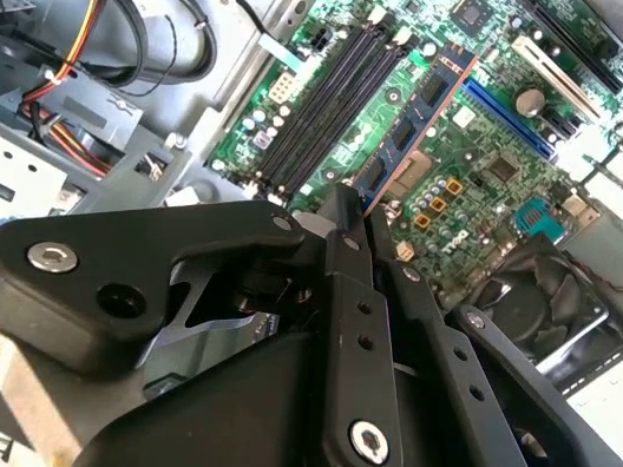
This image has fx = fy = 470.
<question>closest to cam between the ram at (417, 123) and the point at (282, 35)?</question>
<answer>the ram at (417, 123)</answer>
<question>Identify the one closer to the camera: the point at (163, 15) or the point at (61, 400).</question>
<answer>the point at (61, 400)</answer>
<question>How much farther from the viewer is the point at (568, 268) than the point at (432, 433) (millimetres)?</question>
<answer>209 mm</answer>
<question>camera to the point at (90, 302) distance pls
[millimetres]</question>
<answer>67 mm</answer>
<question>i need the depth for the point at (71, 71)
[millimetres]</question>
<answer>281 mm</answer>
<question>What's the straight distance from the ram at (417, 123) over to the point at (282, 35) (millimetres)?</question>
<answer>205 mm</answer>
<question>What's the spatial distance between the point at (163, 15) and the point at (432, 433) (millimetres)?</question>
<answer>318 mm</answer>
